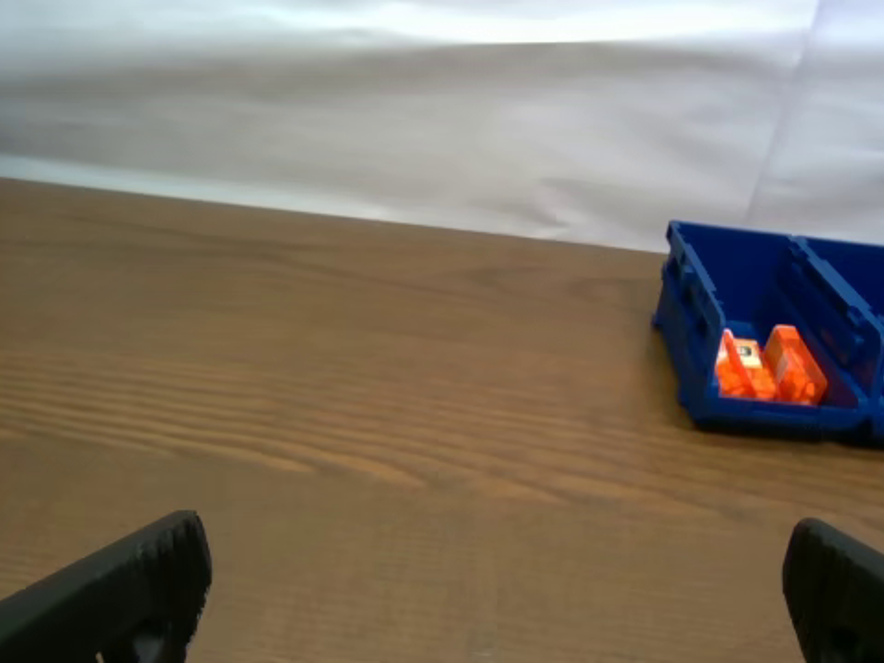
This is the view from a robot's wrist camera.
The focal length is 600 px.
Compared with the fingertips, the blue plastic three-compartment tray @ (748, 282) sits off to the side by 0.185 m right.
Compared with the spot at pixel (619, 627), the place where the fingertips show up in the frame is higher.
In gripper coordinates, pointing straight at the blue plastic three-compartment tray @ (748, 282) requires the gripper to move down.
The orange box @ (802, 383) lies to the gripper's right.
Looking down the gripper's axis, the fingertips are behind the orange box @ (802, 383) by 0.258 m.
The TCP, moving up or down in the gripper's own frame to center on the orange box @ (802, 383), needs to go 0.119 m down.
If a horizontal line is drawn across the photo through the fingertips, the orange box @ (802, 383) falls above it.
